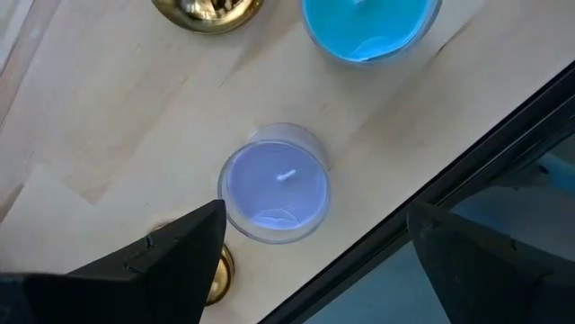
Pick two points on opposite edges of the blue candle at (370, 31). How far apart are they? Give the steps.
Physical span: about 4.5 cm
Endpoints: (308, 31), (426, 31)
Apparent span = 426 - 308 = 118 px
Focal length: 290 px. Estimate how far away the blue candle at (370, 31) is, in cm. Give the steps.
Depth = focal length * physical span / apparent span = 290 * 4.5 / 118 = 11.1 cm
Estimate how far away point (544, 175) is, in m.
0.157
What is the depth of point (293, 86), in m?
0.158
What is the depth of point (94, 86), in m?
0.168
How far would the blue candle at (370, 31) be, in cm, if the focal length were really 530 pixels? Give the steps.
Depth = focal length * physical span / apparent span = 530 * 4.5 / 118 = 20.2 cm
